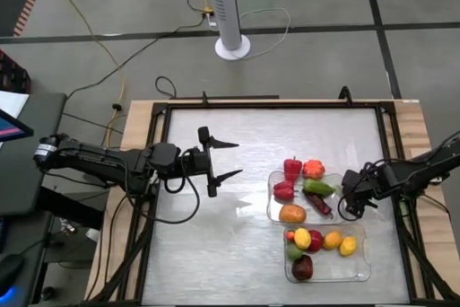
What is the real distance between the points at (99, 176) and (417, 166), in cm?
87.6
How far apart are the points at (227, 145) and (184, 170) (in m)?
0.126
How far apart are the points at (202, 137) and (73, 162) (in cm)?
36.3
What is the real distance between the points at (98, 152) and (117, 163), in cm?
5.6
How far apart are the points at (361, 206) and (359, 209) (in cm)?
1.5
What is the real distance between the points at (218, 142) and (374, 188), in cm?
43.9
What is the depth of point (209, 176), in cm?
75.2
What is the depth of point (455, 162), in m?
0.780
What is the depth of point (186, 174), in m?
0.721
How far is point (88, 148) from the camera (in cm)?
70.3
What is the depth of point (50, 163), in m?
0.706
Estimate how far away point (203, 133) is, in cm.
73.8
